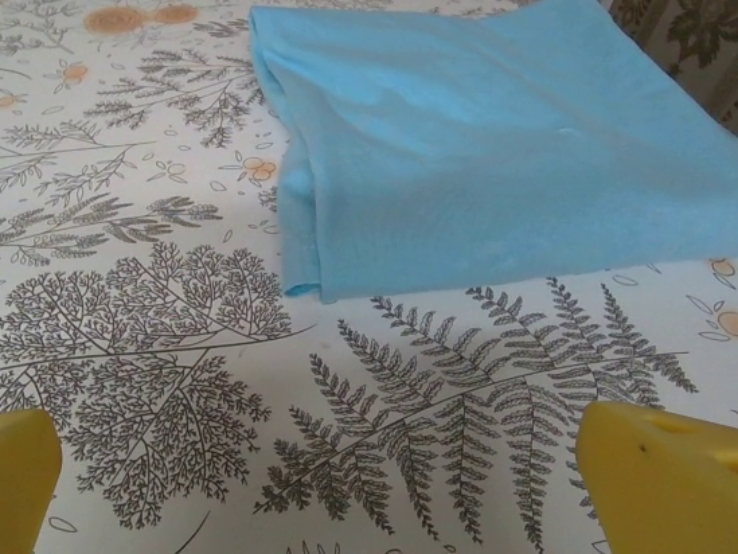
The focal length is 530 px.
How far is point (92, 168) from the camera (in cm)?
25.2
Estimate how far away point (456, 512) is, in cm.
15.5
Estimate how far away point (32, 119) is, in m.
0.276
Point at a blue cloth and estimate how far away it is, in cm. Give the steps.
Pixel: (516, 144)
Opposite edges: (286, 154), (704, 112)
Size in the image = sqrt((704 - 286)^2 + (154 - 112)^2) = 420 px
Physical size: about 19.7 cm
Depth = focal length * physical size / size in the image = 530 * 19.7 / 420 = 24.9 cm
